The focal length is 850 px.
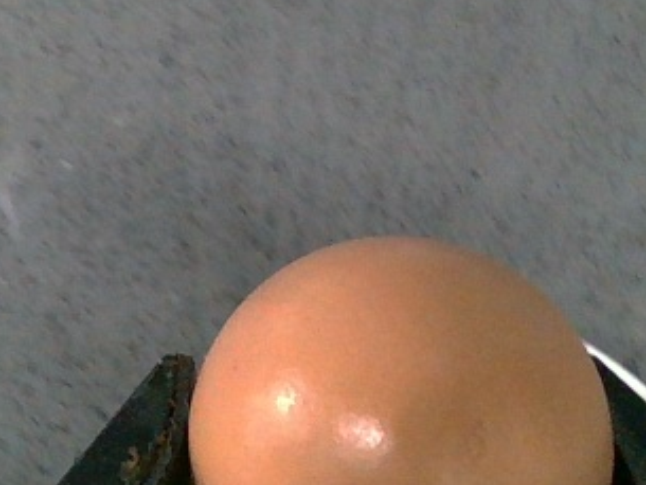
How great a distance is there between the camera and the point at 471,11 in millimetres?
312

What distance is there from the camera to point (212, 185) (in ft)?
0.842

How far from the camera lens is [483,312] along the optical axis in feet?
0.262

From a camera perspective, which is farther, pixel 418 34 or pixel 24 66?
pixel 418 34

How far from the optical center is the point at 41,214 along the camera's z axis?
0.805 ft

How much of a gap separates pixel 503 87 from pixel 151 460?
0.237 metres

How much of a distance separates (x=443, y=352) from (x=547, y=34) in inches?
10.15

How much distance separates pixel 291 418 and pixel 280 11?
0.814 ft

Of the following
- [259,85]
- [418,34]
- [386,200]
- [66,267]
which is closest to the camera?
[66,267]

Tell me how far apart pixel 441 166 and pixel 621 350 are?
7.7cm

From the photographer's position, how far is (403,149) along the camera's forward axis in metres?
0.272

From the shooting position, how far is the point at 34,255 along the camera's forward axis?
0.238 m

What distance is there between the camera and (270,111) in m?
0.276

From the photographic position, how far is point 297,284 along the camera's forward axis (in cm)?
8.4

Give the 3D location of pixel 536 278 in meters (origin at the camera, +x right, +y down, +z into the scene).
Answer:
(0.062, 0.010, 0.249)

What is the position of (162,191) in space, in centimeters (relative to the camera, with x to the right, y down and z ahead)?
(-4.9, -1.6, 25.4)

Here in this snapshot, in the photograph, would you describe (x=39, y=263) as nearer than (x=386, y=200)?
Yes

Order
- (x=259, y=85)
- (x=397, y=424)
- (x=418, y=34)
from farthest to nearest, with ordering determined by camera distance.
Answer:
(x=418, y=34) → (x=259, y=85) → (x=397, y=424)

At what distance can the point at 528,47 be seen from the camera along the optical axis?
0.304 m

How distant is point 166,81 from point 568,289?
0.144 metres

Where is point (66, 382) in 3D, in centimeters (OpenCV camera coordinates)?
(-6.6, 3.6, 21.8)

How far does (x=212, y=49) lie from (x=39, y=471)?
152 mm

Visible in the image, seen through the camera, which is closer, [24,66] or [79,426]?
[79,426]
